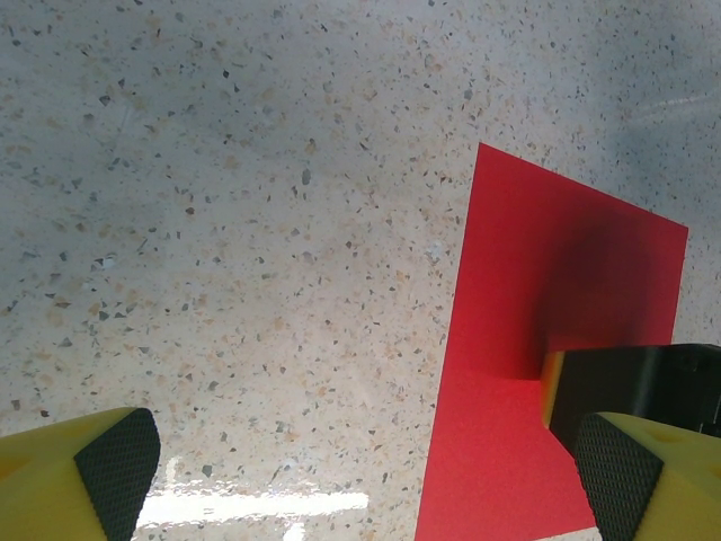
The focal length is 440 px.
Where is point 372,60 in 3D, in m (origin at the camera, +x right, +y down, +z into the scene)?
(0.004, -0.080, 0.166)

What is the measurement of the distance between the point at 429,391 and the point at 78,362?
13.1 cm

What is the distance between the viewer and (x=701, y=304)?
30.1 centimetres

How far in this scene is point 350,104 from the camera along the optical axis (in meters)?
0.162

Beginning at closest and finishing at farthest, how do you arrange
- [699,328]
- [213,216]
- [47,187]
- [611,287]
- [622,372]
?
1. [47,187]
2. [213,216]
3. [622,372]
4. [611,287]
5. [699,328]

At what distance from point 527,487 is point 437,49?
21.6cm

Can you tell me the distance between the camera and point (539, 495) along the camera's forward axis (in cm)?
23.0

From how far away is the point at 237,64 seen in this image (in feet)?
0.466

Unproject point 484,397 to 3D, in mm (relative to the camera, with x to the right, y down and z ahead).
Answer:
(58, 60, 205)

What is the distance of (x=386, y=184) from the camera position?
0.565 feet

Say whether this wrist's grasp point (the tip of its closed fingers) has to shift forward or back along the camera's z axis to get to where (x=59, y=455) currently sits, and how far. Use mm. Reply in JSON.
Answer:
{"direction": "back", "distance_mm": 25}

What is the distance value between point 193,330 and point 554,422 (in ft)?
0.500

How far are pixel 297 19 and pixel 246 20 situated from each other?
19 mm

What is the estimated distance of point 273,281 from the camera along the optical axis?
153 millimetres

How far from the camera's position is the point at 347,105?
162 millimetres

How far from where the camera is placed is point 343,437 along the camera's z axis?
170 millimetres

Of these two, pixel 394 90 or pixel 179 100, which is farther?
pixel 394 90

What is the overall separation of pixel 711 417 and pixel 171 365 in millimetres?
175

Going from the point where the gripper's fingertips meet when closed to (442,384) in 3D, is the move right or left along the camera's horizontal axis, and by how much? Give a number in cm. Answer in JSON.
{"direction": "right", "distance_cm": 3.5}

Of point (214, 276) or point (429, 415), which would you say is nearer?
point (214, 276)

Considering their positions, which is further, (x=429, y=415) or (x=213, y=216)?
(x=429, y=415)

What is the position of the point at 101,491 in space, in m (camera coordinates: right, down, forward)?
(-0.045, 0.038, 0.075)

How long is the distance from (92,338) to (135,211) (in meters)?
0.039

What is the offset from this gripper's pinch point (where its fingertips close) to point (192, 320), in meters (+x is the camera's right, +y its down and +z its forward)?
(-0.055, -0.018, 0.047)

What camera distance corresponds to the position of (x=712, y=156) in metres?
0.294

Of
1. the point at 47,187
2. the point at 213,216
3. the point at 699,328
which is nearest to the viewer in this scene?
the point at 47,187

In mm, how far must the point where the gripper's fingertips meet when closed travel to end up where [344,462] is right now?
88
